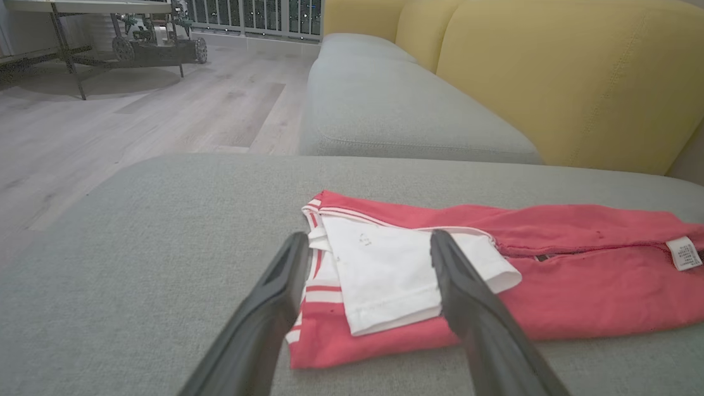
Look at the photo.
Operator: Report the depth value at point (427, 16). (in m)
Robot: 1.700 m
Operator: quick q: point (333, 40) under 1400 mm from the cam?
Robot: No
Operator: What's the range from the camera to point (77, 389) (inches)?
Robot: 7.1 in
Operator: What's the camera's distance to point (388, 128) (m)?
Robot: 0.663 m
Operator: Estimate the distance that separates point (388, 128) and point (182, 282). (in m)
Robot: 0.516 m
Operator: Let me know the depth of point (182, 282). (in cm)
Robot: 24.6 cm
